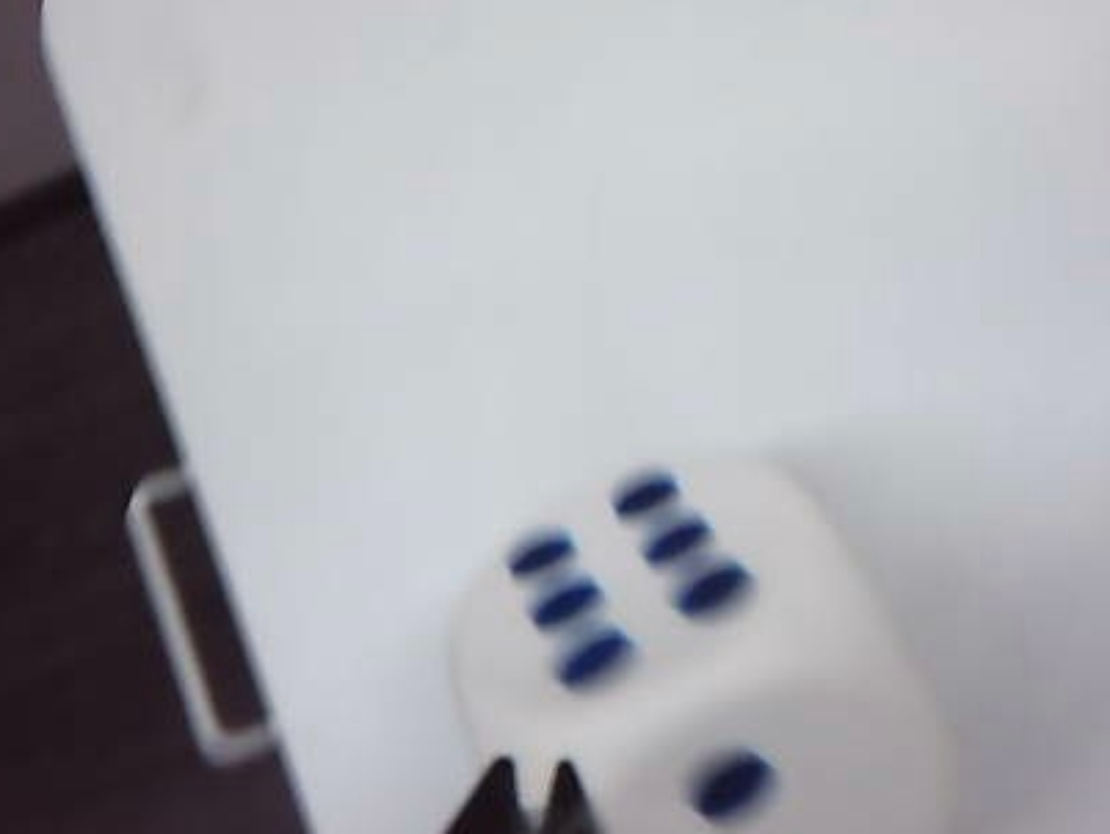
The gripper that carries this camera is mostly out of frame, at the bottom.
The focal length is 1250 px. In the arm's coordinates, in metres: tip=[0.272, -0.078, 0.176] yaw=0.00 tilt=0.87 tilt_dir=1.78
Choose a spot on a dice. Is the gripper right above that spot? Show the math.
Dice: pixel (697, 705)
Where the gripper would land: (767, 781)
Offset right in the image ~ -0.010 m
Offset up in the image ~ 0.012 m
Image right, in the arm's axes = (cos(yaw), sin(yaw)) = (cos(0.00), sin(0.00)) = (1.000, 0.000)
Image up, in the arm's axes = (-sin(yaw), cos(yaw)) = (0.000, 1.000)
Move = offset right * image right + offset up * image up = -0.010 * (1.000, 0.000) + 0.012 * (0.000, 1.000) = (-0.010, 0.012) m
Goal = tip + move = (0.272, -0.078) + (-0.010, 0.012) = (0.262, -0.066) m
Distance to move = sqrt((-0.010)**2 + 0.012**2) = 0.016 m
Lined up (within 0.02 m)? 0.016 < 0.02, so yes
